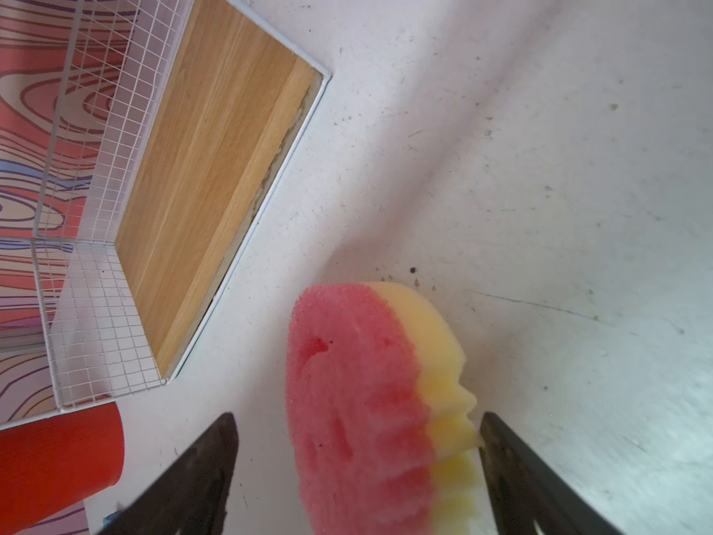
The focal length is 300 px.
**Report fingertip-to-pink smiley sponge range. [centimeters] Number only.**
1.1

